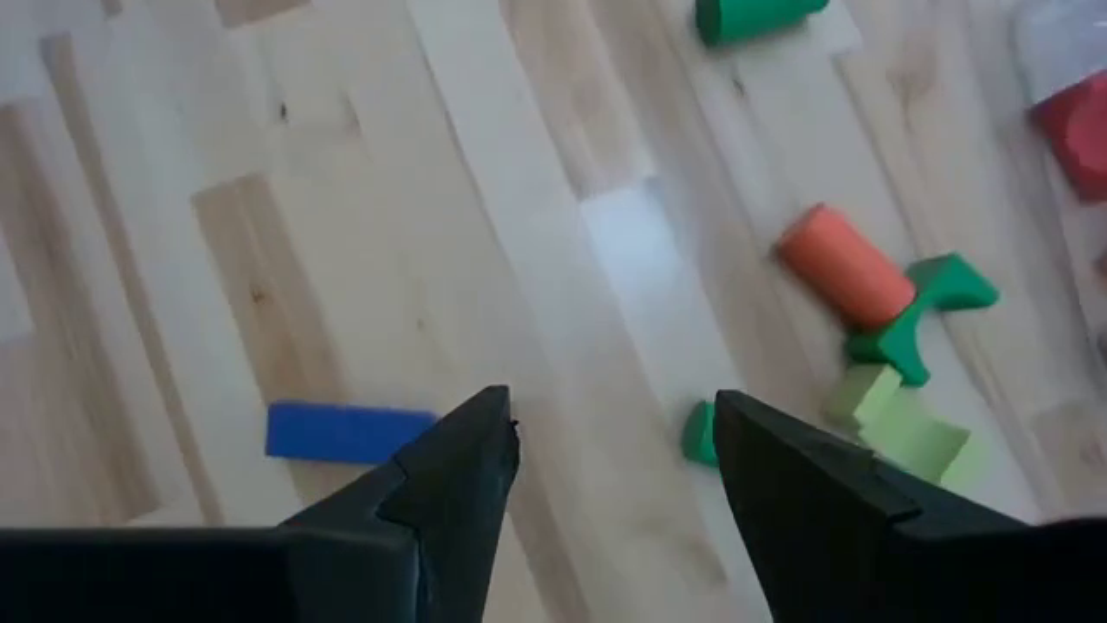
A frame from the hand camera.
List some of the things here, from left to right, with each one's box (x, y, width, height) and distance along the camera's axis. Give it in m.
- blue rectangular block: [266, 401, 170, 63], 0.254 m
- orange cylinder block: [777, 204, 138, 127], 0.258 m
- light green block: [823, 363, 80, 66], 0.253 m
- small green block: [846, 254, 154, 134], 0.257 m
- light green block: [858, 389, 112, 96], 0.256 m

